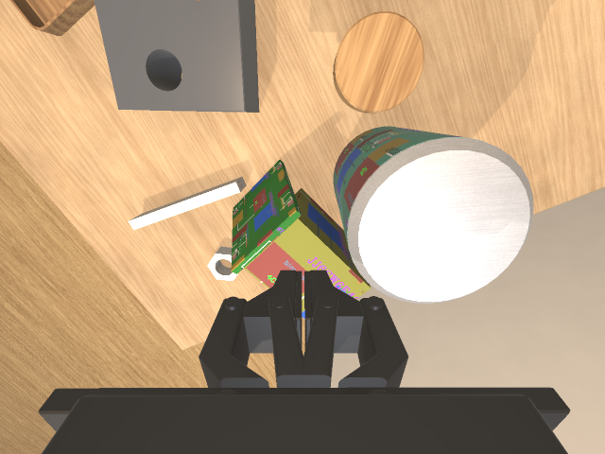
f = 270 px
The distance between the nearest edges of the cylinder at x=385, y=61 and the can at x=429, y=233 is 1.0 centimeters.
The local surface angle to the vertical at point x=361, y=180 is 1 degree.
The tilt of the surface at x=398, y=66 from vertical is 90 degrees.
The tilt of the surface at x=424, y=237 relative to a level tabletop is 0 degrees.
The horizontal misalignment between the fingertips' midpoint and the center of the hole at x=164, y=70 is 11.9 centimeters.
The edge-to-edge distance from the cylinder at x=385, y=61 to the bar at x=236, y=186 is 9.3 centimeters.
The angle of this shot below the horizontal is 67 degrees.
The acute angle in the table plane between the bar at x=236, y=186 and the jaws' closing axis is 20 degrees.
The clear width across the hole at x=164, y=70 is 2.0 centimeters.
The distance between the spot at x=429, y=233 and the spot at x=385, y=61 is 11.3 centimeters.
